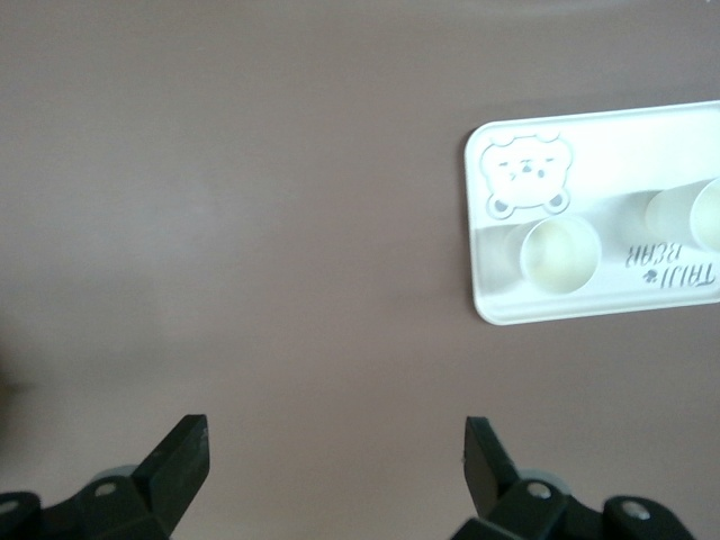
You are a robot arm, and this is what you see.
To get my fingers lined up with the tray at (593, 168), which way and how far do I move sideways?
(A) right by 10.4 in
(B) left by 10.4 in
(A) right by 10.4 in

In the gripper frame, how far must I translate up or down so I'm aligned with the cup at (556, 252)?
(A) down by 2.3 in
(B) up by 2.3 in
(B) up by 2.3 in

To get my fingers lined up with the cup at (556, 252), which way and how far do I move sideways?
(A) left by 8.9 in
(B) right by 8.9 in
(B) right by 8.9 in

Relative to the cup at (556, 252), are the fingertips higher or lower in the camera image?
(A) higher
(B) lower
(B) lower

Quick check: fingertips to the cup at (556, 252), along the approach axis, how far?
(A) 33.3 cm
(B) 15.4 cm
(A) 33.3 cm

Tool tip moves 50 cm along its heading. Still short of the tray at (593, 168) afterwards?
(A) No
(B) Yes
(A) No

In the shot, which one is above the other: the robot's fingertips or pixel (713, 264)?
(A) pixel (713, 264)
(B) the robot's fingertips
(A) pixel (713, 264)

